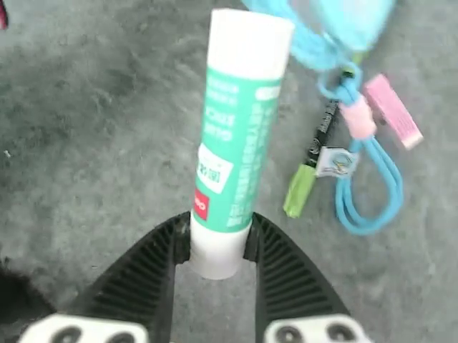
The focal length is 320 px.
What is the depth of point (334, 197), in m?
0.26
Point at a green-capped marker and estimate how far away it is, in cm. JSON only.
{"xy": [313, 168], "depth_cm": 24.4}
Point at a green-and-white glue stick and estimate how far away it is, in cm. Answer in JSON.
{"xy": [234, 139], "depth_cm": 9.3}
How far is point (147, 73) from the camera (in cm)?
22.9
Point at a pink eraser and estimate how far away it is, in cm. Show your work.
Location: (391, 111)
Endpoints: (371, 80), (413, 147)
Apparent size = √((413 − 371)² + (147 − 80)²) = 79 px
Physical size ≈ 6.0 cm
Depth = focal length × physical size / apparent size = 320 × 6.0 / 79 = 24.3 cm
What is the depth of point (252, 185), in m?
0.11
